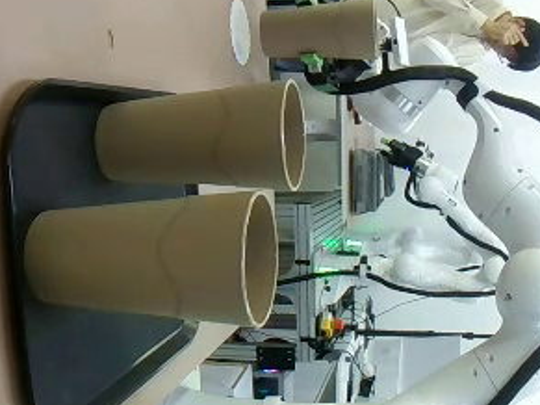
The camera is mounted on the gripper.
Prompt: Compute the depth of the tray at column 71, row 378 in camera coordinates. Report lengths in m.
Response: ~0.498 m

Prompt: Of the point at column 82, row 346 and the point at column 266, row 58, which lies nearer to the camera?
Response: the point at column 82, row 346

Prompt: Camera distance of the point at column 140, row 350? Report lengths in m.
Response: ~0.635 m

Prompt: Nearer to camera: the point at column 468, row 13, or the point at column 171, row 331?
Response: the point at column 171, row 331

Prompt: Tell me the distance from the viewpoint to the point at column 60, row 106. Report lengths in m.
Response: ~0.484 m

